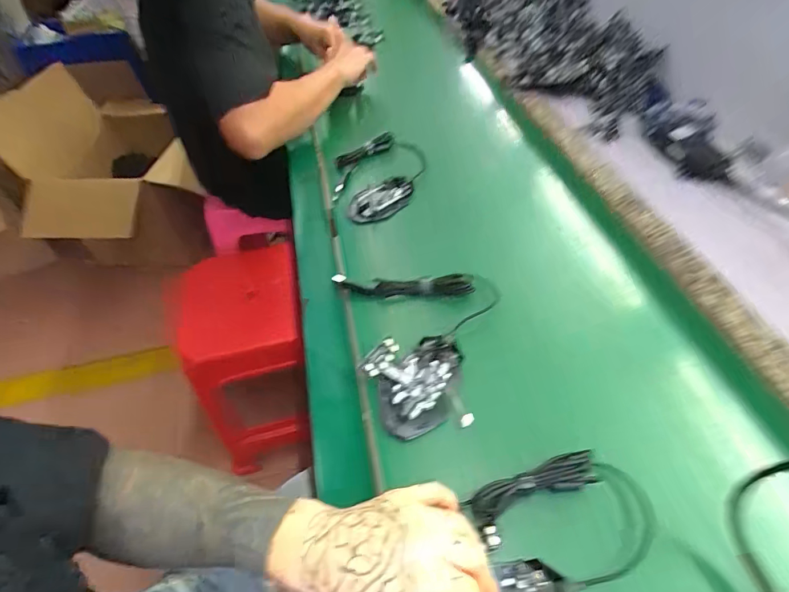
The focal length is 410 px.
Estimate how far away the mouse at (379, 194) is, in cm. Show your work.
Endpoints: (337, 168), (426, 168)
Physical span ≈ 15.1 cm
Span in the image = 426 - 337 = 89 px
Distance = focal length * physical span / span in the image = 410 * 15.1 / 89 = 69.6 cm
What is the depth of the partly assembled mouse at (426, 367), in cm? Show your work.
Endpoints: (334, 283), (492, 283)
Physical span ≈ 17.6 cm
Span in the image = 492 - 334 = 158 px
Distance = focal length * physical span / span in the image = 410 * 17.6 / 158 = 45.7 cm
